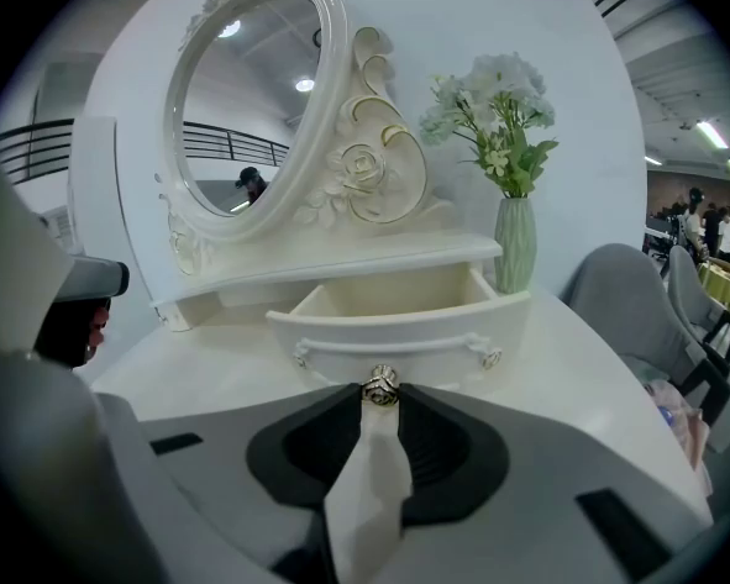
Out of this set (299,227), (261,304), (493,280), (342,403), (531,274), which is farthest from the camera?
(261,304)

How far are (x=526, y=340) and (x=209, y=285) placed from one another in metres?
0.434

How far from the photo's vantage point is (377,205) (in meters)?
0.245

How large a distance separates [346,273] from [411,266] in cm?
5.5

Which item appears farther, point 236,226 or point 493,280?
point 236,226

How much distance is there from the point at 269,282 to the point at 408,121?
0.266 meters

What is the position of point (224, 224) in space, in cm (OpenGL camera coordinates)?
(-28.9, 13.7, -32.3)

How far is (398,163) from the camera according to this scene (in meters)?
0.215

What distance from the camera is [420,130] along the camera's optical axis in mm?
144

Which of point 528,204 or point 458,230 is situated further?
point 458,230

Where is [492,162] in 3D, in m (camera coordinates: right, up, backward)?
(0.122, 0.127, -0.136)

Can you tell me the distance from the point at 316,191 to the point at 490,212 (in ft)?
0.889

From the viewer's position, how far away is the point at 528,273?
0.190m

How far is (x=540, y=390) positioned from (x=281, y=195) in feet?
1.280

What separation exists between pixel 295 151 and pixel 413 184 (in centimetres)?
17.8

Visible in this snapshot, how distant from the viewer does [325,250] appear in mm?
293

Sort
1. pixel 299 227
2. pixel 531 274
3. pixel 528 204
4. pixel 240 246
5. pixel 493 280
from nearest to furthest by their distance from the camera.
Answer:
pixel 528 204
pixel 531 274
pixel 493 280
pixel 299 227
pixel 240 246

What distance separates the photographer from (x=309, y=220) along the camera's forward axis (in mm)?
285

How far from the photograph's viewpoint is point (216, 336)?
297mm

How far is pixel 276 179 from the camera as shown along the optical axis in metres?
0.256

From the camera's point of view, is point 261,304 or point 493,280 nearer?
point 493,280

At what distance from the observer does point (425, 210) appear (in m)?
0.234

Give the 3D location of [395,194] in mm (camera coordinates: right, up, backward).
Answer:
(41, 132, -233)
